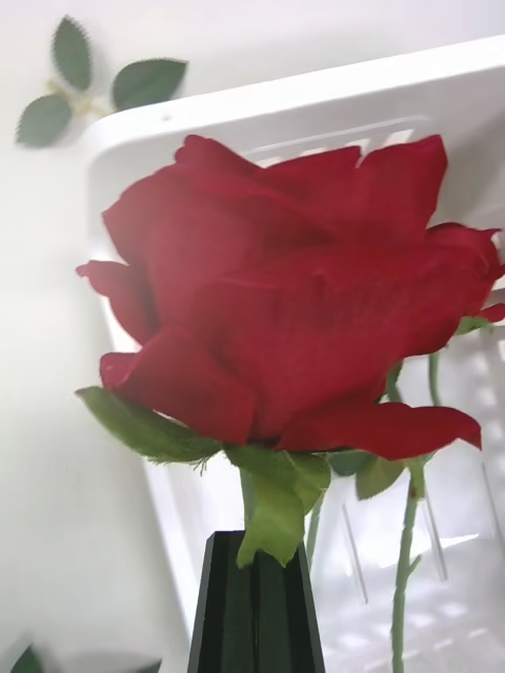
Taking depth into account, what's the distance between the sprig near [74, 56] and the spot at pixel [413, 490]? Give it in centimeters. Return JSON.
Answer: {"value_cm": 38.3}
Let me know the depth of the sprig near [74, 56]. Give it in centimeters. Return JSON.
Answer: {"value_cm": 27.7}
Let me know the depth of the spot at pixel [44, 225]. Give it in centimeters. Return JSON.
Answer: {"value_cm": 28.7}
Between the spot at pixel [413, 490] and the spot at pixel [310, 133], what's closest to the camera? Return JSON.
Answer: {"value": "spot at pixel [310, 133]"}
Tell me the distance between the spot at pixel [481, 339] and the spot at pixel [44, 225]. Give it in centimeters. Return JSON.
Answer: {"value_cm": 32.3}
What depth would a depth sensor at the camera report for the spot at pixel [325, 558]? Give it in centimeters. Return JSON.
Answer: {"value_cm": 29.0}
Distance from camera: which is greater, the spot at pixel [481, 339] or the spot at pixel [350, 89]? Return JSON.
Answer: {"value": "spot at pixel [481, 339]"}
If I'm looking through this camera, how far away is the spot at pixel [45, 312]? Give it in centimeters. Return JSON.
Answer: {"value_cm": 28.7}
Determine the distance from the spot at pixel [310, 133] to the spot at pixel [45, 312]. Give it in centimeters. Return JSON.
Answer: {"value_cm": 20.9}
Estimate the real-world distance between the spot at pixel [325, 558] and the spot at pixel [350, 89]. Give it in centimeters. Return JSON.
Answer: {"value_cm": 28.7}
